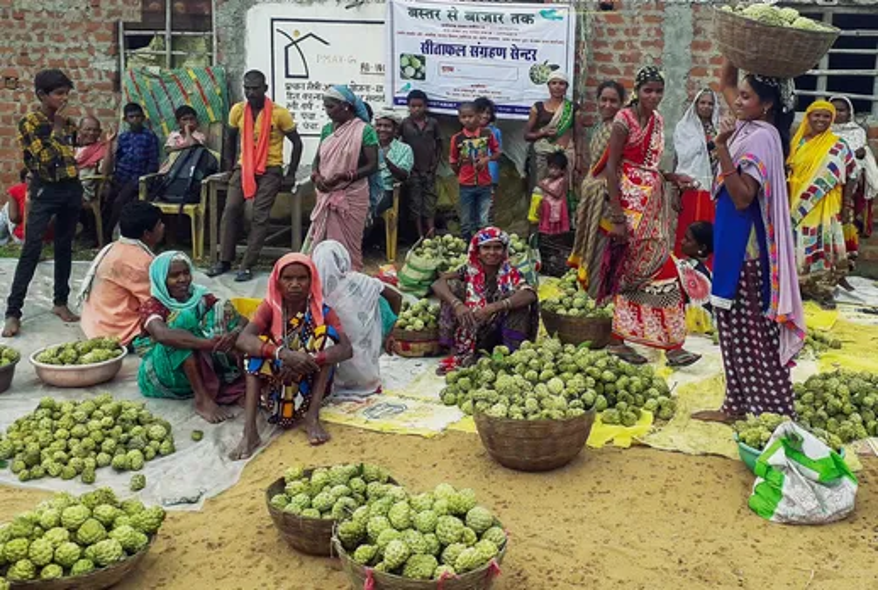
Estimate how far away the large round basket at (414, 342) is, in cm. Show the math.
Opposite edges: (388, 342), (440, 343)
Physical span ≈ 36.0 cm
Span in the image = √((440 - 388)² + (343 - 342)²) = 52 px
Focal length ≈ 940 px
Depth = focal length · physical span / span in the image = 940 · 36.0 / 52 = 650.8 cm
